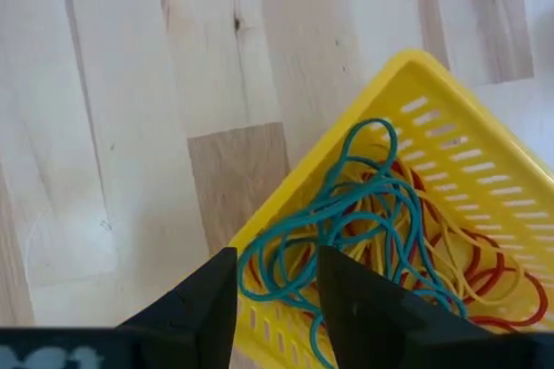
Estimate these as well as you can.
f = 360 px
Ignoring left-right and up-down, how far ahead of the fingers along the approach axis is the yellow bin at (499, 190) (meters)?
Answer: ~0.035 meters
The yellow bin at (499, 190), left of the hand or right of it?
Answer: Right
